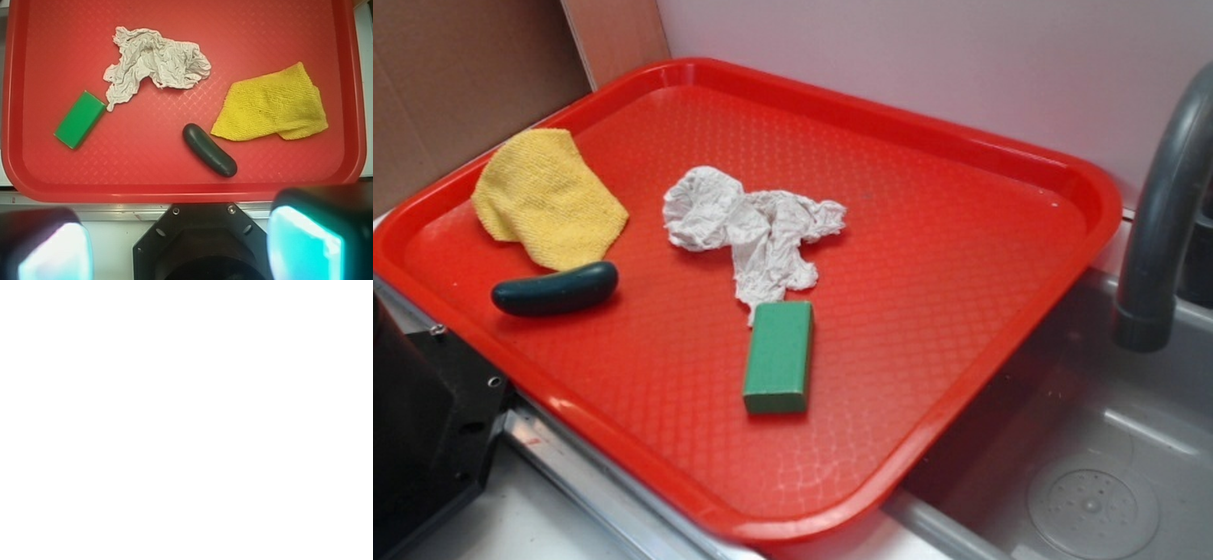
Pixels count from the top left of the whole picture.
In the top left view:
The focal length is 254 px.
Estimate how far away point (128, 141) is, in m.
0.276
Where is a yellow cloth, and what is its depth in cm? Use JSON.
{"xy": [271, 105], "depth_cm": 26.1}
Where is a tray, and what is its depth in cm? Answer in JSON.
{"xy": [178, 182], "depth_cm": 27.5}
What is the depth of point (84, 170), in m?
0.274
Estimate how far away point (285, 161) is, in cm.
28.1
